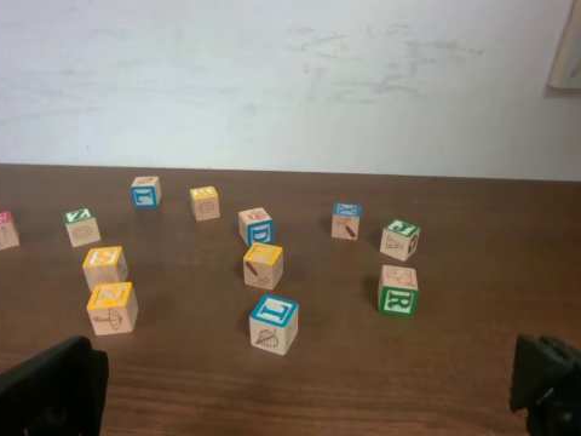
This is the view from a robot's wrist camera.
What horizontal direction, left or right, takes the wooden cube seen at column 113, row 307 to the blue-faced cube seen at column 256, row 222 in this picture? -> right
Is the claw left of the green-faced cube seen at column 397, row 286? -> yes
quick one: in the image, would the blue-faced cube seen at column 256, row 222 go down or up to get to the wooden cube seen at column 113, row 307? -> down
